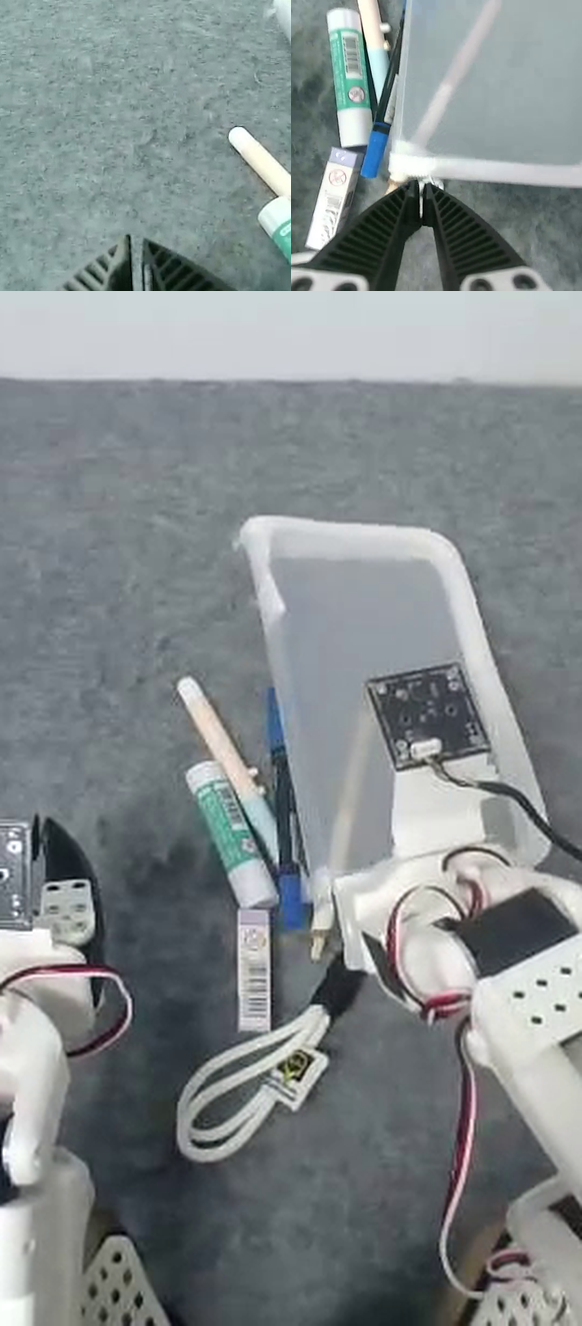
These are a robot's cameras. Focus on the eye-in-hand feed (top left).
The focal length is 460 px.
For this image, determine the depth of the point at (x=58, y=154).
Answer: 28.0 centimeters
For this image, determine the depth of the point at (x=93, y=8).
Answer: 37.7 centimeters
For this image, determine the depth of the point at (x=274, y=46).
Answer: 33.1 centimeters
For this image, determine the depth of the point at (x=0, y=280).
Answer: 22.7 centimeters
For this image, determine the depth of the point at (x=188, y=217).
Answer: 24.2 centimeters
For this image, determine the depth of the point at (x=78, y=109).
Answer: 30.5 centimeters
